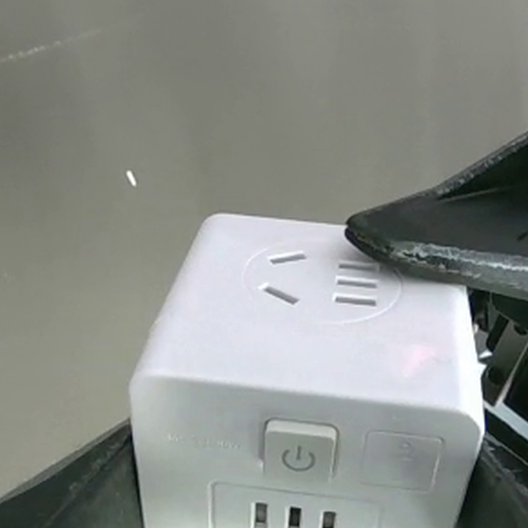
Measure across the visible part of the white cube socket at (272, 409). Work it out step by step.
Actual size ≈ 5.8 cm
Edges: (132, 390), (479, 437)
Apparent size = √((479 − 132)² + (437 − 390)²) = 350 px
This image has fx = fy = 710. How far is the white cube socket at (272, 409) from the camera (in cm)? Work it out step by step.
Depth = focal length × actual size ÷ apparent size = 710 × 5.8 ÷ 350 = 11.8 cm
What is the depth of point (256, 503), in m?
0.13
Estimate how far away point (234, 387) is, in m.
0.12
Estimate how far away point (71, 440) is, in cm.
36.2
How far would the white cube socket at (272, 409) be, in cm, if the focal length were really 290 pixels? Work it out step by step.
Depth = focal length × actual size ÷ apparent size = 290 × 5.8 ÷ 350 = 4.8 cm
